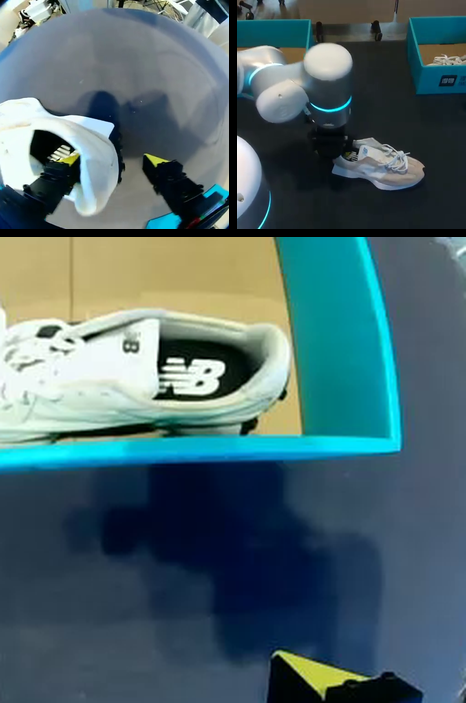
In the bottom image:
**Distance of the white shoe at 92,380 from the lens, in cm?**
21.4 cm

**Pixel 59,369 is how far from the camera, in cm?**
22.2 cm

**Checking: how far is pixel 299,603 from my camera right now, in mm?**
369 mm

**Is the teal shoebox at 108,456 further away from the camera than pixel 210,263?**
no

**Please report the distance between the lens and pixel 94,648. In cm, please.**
31.5 cm

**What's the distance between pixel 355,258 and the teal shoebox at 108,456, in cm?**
23.0 cm

